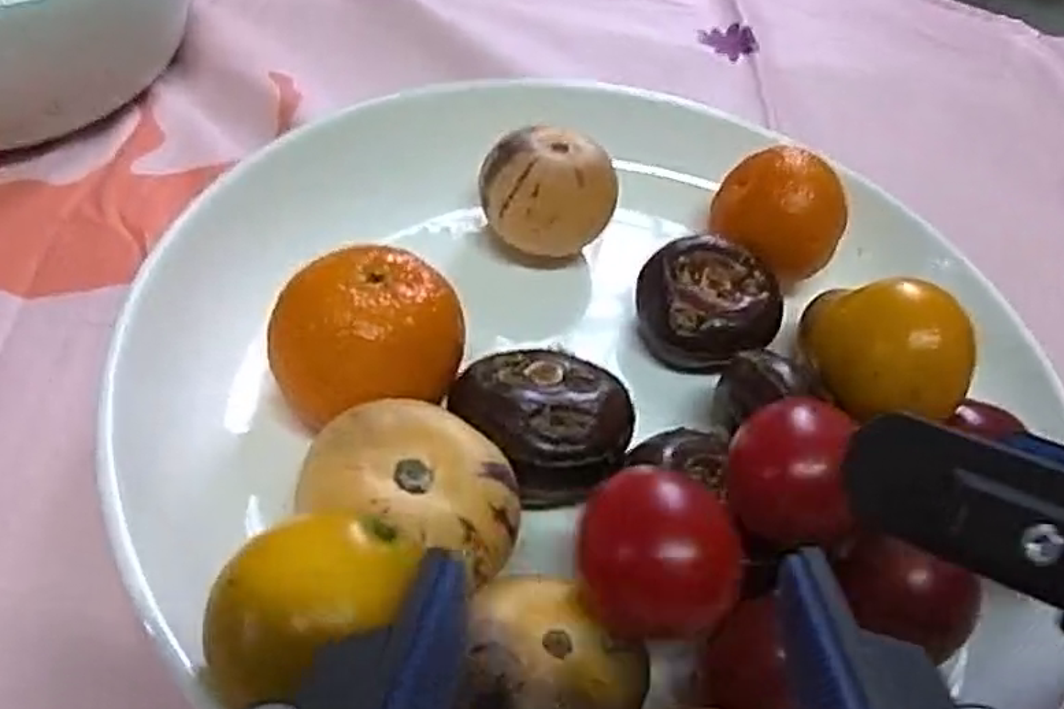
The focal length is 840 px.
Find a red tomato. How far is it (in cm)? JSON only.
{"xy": [660, 555], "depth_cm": 14.4}
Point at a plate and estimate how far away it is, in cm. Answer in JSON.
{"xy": [169, 333], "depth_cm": 17.7}
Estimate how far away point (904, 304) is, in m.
0.185
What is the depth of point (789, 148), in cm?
25.5
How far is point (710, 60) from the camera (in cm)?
36.3
